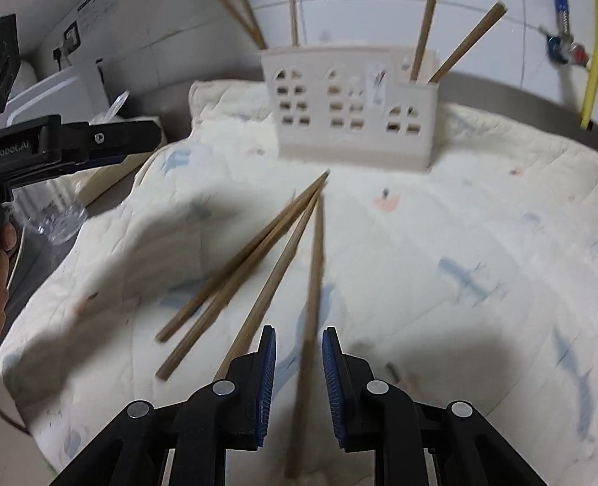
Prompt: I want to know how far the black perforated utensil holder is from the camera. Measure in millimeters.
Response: I don't see a black perforated utensil holder.

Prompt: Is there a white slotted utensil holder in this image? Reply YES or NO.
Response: YES

